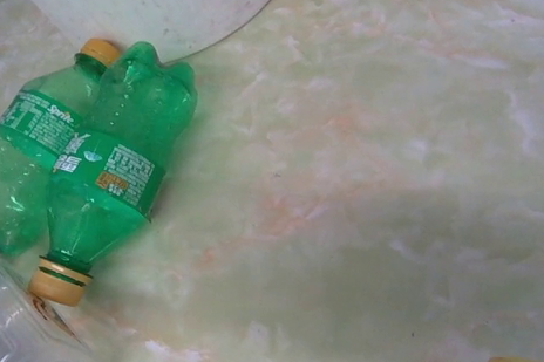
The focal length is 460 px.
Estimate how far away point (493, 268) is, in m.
0.222
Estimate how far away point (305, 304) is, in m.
0.241
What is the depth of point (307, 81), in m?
0.306
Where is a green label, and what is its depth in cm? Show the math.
Location: (96, 157)
Endpoints: (67, 145), (157, 190)
Apparent span = √((157 − 67)² + (190 − 145)²) = 101 px
Physical span ≈ 5.7 cm
Distance from the camera = focal length × physical span ÷ apparent span = 460 × 5.7 ÷ 101 = 26.0 cm
